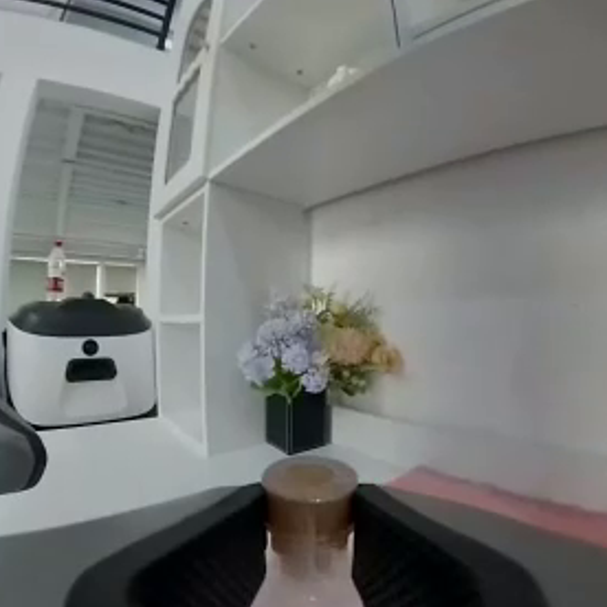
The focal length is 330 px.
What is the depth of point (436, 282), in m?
0.506
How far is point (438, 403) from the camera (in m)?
0.500
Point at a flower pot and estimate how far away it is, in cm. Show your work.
Pixel: (300, 425)
Opposite edges: (267, 424), (328, 424)
Apparent span = 328 − 267 = 61 px
Actual span ≈ 11.6 cm
Distance = focal length × actual span ÷ apparent span = 330 × 11.6 ÷ 61 = 62.8 cm
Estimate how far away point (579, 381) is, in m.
0.356
